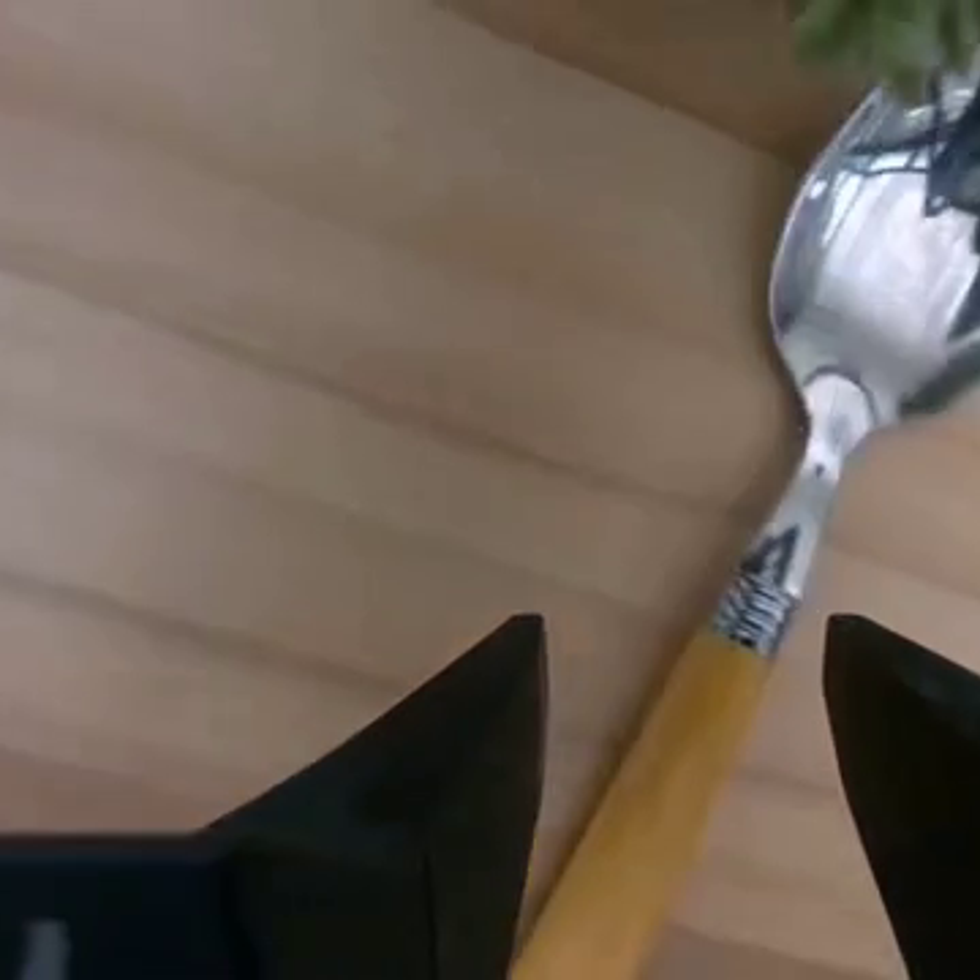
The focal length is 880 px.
In which lateral direction, left or right, does the spoon near (913,268) sit relative to the gripper?
=> right
How far ahead along the tool axis is the spoon near (913,268) from the TCP? Use metres.
=> 0.035 m
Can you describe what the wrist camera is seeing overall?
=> A spoon with a shiny metal bowl and a yellow-orange handle lies diagonally on a light wooden surface. Two dark gripper fingers reach in from the bottom, on either side of the handle. Something green and blurry shows in the top right corner.
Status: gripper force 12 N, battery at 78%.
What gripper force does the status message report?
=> The reported gripper force is 12 N.
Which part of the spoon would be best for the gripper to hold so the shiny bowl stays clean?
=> Grip it by the handle.
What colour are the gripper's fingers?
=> Black.
